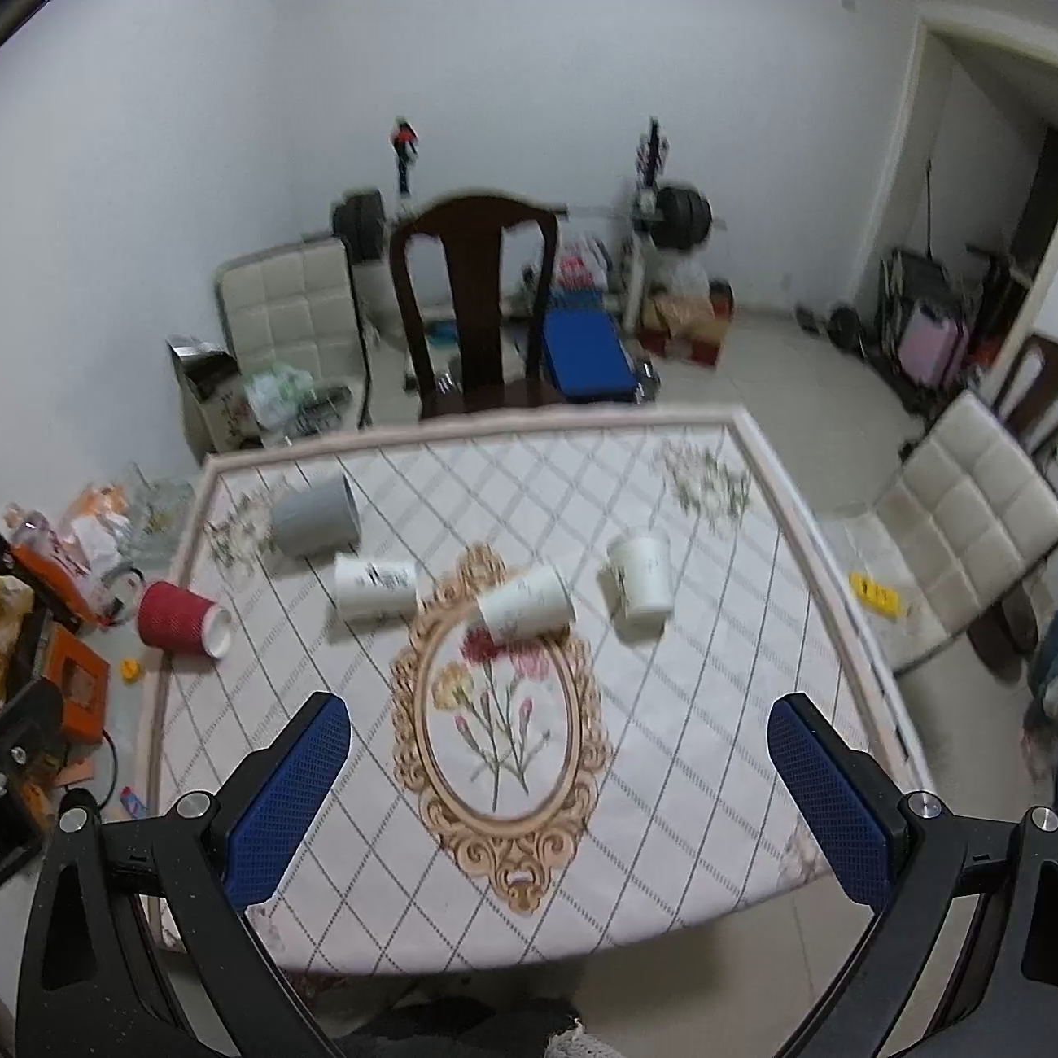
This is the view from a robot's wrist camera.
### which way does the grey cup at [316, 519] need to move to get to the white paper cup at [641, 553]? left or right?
right

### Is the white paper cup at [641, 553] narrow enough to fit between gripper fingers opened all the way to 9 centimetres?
Yes.

